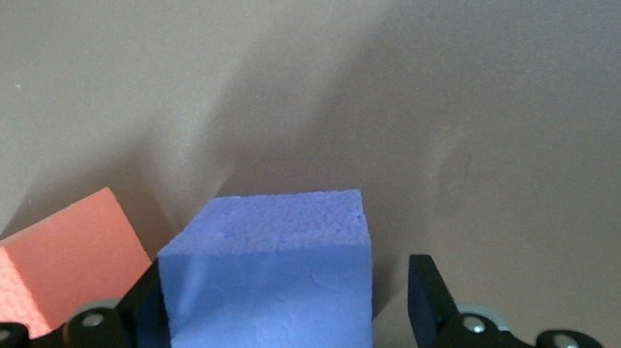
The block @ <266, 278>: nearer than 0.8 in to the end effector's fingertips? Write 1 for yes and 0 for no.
0
